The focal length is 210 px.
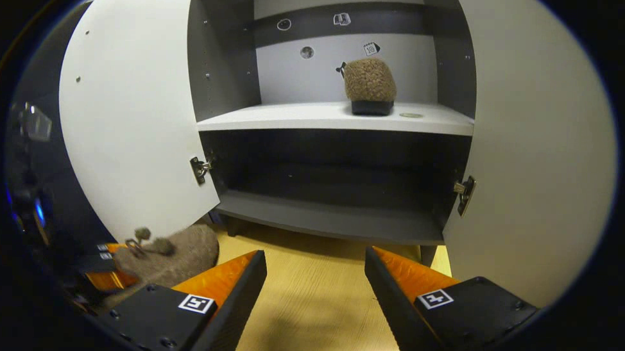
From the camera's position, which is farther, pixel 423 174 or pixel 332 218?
pixel 423 174

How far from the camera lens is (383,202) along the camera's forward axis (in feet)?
1.260

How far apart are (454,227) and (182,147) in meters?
0.466

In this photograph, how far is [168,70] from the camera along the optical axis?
24.1cm

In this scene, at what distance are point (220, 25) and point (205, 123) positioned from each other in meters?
0.295

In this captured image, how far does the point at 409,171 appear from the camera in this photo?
48.9 cm

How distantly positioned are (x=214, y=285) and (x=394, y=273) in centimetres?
10.4

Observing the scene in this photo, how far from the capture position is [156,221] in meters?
0.268

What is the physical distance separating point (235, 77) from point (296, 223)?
41.9 centimetres

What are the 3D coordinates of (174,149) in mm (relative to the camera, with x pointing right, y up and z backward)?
(-244, 48, -297)

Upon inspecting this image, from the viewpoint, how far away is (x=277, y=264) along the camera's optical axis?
1.331ft

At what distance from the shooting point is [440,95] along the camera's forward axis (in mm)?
369

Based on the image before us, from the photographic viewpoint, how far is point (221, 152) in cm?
42.2

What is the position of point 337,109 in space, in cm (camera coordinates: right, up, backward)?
(4.2, 12.8, -32.9)

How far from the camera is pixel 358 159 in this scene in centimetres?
54.5

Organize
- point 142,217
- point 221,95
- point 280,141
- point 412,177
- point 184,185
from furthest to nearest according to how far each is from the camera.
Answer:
point 280,141, point 412,177, point 221,95, point 184,185, point 142,217

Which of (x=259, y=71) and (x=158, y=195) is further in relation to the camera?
(x=259, y=71)
